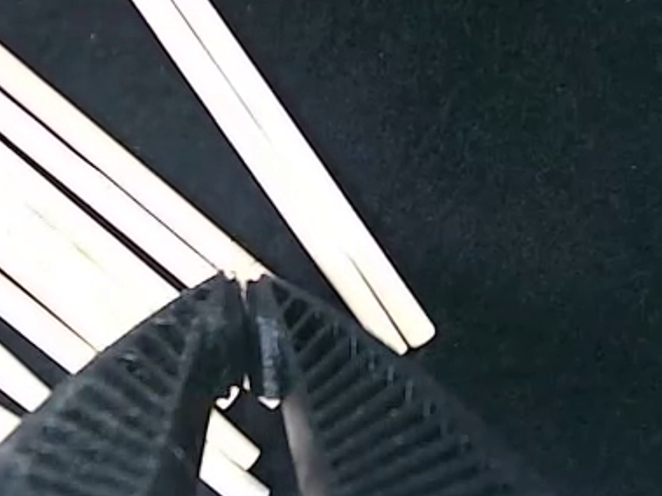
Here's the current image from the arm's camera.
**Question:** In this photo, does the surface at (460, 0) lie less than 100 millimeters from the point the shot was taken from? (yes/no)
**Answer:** no

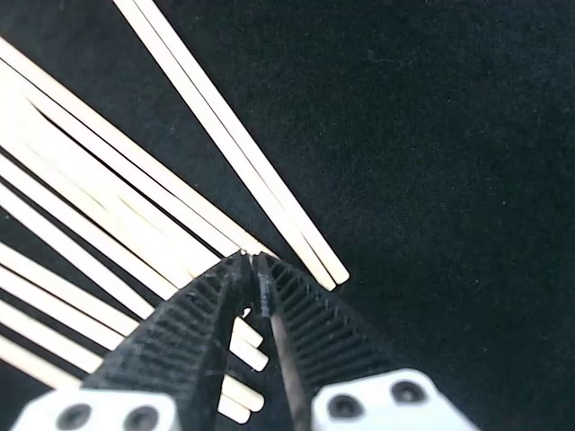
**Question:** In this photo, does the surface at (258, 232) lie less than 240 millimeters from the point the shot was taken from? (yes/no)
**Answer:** yes

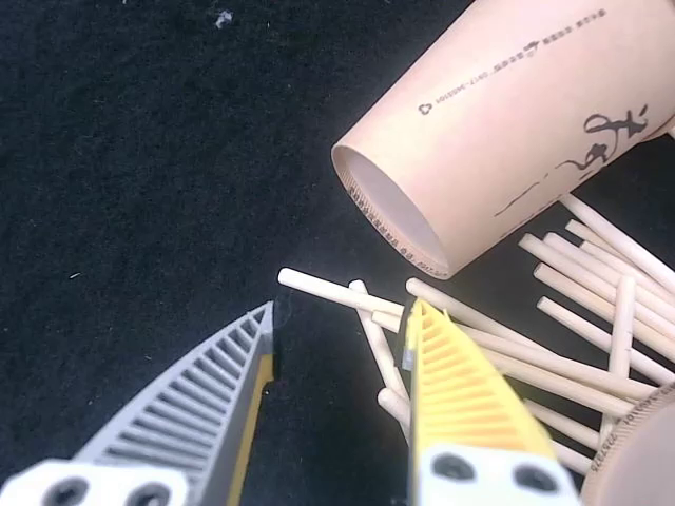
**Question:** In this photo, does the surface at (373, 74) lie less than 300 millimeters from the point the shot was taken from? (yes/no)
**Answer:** yes

